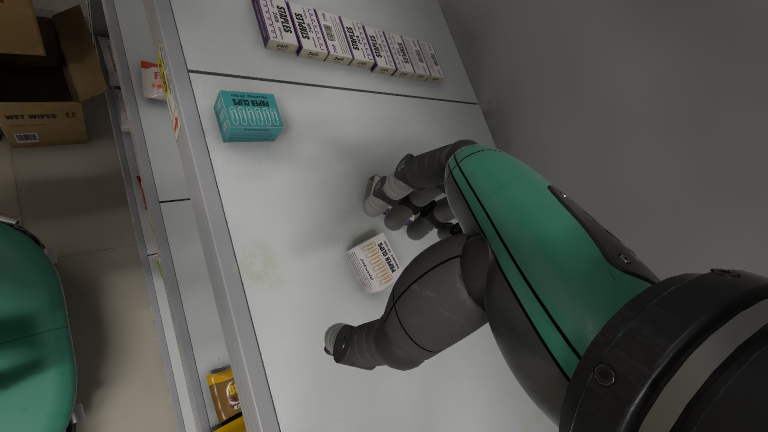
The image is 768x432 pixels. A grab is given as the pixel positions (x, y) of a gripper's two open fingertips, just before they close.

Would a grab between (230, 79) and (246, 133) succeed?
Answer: No

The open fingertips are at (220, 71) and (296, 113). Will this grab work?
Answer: No

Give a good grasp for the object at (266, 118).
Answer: [[204, 95], [285, 139]]

